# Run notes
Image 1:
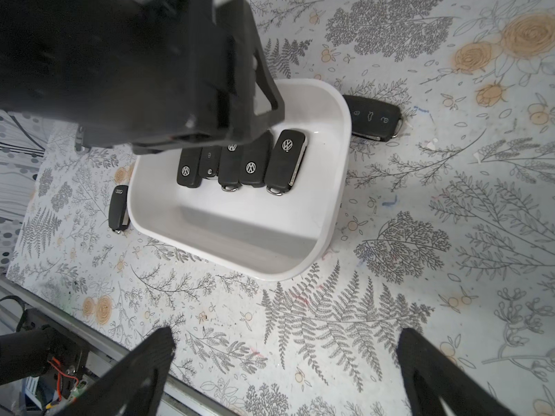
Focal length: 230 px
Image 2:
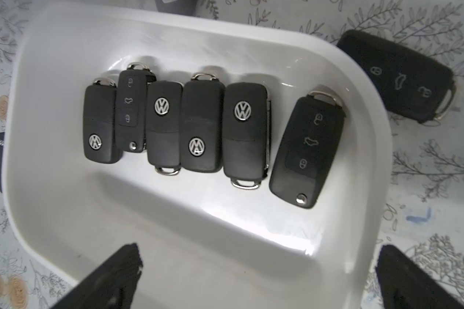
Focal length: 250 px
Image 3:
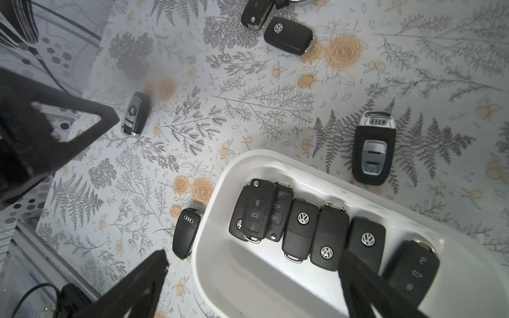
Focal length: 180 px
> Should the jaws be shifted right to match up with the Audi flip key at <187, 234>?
Nope
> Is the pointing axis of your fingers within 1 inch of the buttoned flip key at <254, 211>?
Nope
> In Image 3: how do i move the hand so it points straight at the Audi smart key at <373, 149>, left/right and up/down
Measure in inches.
5 right, 0 up
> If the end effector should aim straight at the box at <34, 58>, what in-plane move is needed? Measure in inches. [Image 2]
6 left, 2 up
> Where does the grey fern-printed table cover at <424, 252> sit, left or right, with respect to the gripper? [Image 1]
right
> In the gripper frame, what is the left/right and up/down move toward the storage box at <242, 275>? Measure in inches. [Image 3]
1 left, 6 down
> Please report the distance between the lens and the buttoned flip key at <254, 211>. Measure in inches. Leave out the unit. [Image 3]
8
